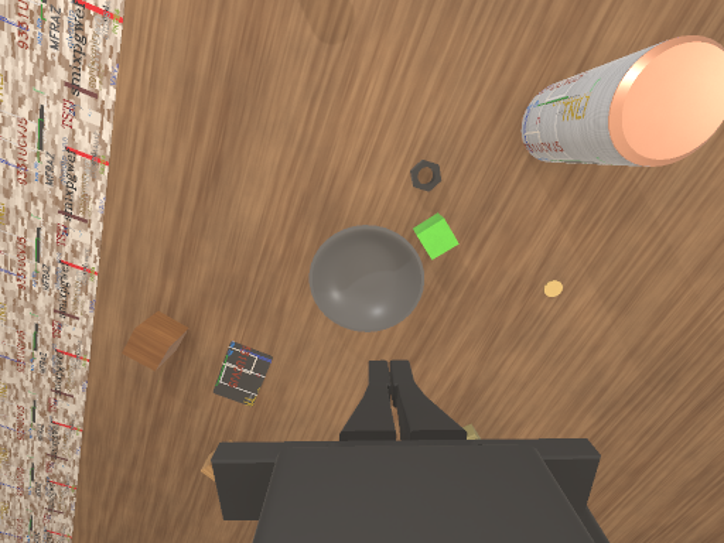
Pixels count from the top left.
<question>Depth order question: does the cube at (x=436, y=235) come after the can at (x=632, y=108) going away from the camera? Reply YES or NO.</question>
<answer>YES.</answer>
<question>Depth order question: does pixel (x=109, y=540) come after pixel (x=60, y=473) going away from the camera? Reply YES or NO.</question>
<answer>NO.</answer>
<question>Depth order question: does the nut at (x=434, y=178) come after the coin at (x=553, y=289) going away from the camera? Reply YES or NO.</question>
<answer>NO.</answer>
